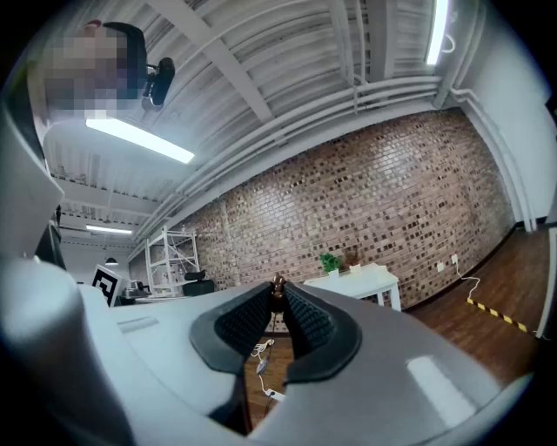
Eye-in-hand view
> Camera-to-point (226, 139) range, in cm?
About 178 centimetres
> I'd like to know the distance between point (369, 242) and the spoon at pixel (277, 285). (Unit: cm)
About 151 centimetres
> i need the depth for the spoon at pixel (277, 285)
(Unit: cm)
About 11 centimetres
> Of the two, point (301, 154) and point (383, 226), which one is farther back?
Point (301, 154)
